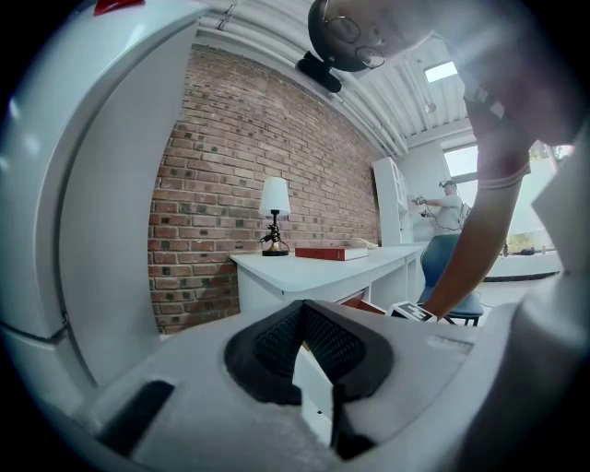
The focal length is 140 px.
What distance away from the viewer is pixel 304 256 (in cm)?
54.4

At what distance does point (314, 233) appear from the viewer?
1.04 m

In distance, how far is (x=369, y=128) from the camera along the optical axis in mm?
1697

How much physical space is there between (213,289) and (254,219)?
0.43 metres

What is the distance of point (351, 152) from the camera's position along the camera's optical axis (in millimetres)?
1507

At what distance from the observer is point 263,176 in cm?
81.2

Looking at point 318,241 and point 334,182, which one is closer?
point 318,241

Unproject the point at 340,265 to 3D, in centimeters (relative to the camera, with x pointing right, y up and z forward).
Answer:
(11.1, -7.7, 34.7)

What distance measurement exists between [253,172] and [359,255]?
2.390ft

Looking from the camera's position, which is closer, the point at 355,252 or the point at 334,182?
the point at 355,252

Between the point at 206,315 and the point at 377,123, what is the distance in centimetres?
281.7

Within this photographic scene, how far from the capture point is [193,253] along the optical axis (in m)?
0.57

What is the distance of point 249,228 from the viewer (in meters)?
0.75

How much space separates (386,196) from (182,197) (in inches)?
79.53

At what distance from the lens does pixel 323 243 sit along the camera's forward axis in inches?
42.60

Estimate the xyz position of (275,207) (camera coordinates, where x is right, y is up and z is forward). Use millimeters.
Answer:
(-101, 123, 618)

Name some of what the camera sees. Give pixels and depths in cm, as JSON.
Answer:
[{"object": "lamp", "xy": [274, 211], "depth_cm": 63.9}]

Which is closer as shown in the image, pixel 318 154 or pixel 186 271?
pixel 186 271
